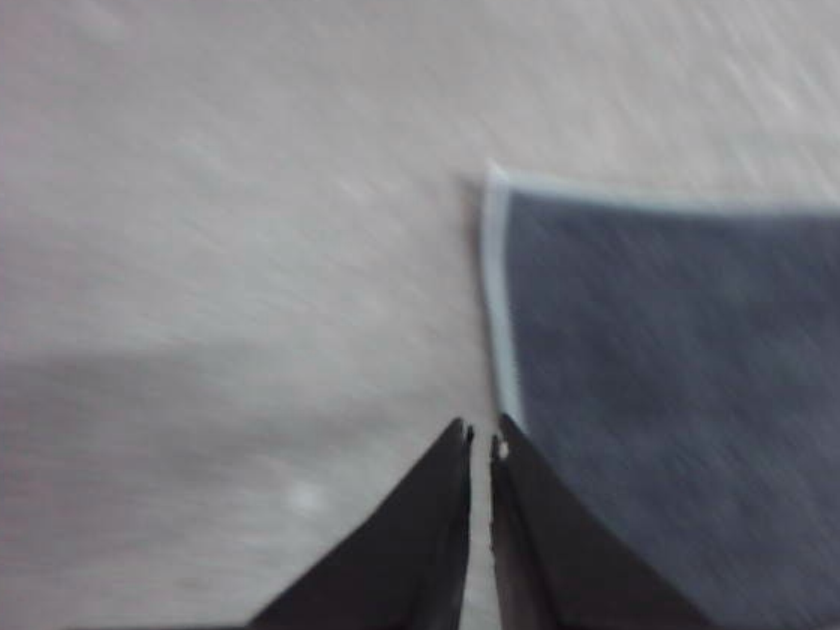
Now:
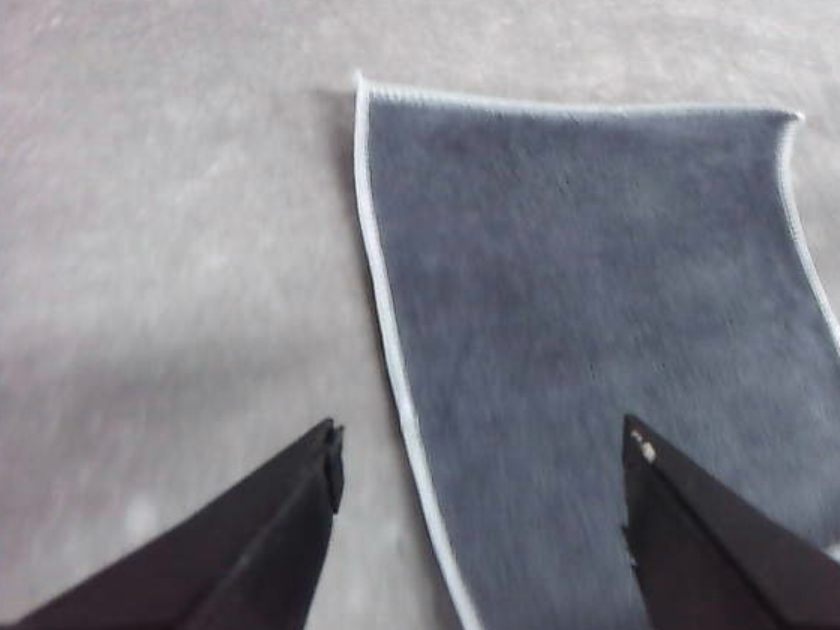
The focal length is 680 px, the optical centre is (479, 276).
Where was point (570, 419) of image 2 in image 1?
[658, 466]
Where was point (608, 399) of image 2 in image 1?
[692, 452]
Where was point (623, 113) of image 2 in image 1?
[716, 208]
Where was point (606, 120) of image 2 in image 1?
[701, 213]
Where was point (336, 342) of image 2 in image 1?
[466, 378]
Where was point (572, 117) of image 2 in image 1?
[670, 209]
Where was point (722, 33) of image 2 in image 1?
[812, 143]
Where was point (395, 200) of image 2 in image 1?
[518, 268]
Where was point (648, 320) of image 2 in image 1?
[733, 389]
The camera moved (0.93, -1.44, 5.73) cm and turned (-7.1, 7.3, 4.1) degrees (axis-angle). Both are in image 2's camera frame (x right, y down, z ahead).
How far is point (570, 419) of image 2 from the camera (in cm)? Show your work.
In image 1: (658, 466)
Lens distortion: small
Without the rotation = (658, 466) rotated by (7.1, -7.3, -4.1) degrees = (574, 365)
Disparity in y = 365 − 419 = -54 px
Pixels from centre = 365 − 276 = 89 px
Depth = (focal length × move down − pixels from centre × move ahead) ÷ disparity = (680 × (-1.44) − 89 × 5.73) ÷ (-54) = (-979.2 − 509.97) ÷ (-54) = -1489.17 ÷ (-54) = 27.6 cm
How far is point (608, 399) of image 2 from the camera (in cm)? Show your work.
In image 1: (692, 452)
Lens distortion: small
Without the rotation = (692, 452) rotated by (7.1, -7.3, -4.1) degrees = (605, 349)
Disparity in y = 349 − 399 = -50 px
Pixels from centre = 349 − 276 = 73 px
Depth = (focal length × move down − pixels from centre × move ahead) ÷ disparity = (680 × (-1.44) − 73 × 5.73) ÷ (-50) = (-979.2 − 418.29) ÷ (-50) = -1397.49 ÷ (-50) = 27.9 cm
